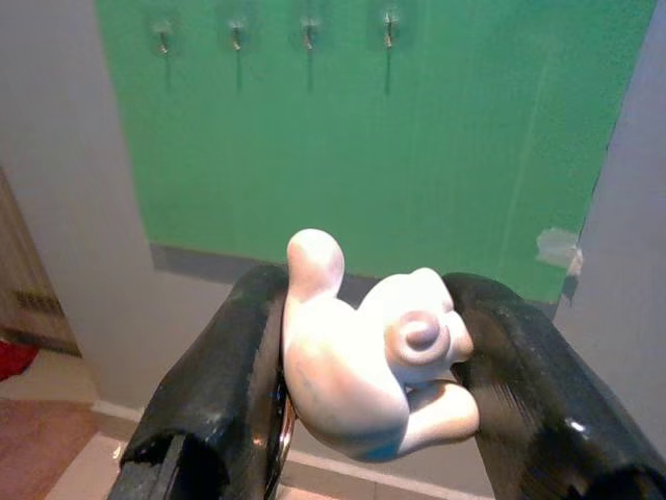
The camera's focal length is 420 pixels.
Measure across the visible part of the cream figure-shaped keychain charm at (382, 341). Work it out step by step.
Real span ≈ 3.5 cm
Edge pixels: (283, 350), (467, 334)
Span in the image = √((467 - 283)² + (350 - 334)²) = 185 px
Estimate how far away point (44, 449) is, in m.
0.939
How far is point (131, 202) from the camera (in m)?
0.672
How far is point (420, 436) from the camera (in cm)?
7.4
